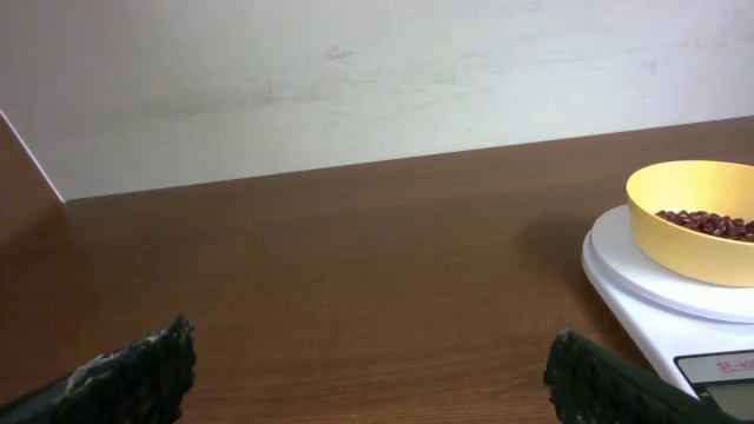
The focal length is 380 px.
fingertip proximity the scale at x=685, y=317 or the pale yellow bowl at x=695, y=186: scale
